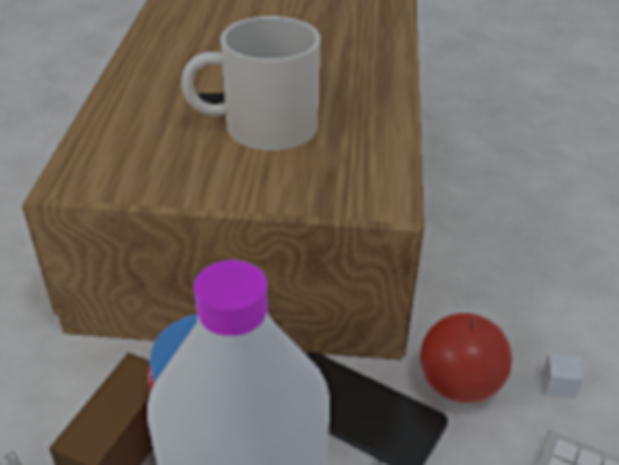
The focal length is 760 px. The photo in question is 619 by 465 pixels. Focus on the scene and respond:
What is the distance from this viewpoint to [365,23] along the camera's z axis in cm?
88.8

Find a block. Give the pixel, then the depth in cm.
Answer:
[107,437], 55.7 cm

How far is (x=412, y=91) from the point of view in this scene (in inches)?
30.27

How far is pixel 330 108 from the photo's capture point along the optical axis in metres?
0.742

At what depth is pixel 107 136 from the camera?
69.7 cm

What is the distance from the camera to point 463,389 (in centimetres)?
62.0

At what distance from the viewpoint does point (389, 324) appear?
666 mm
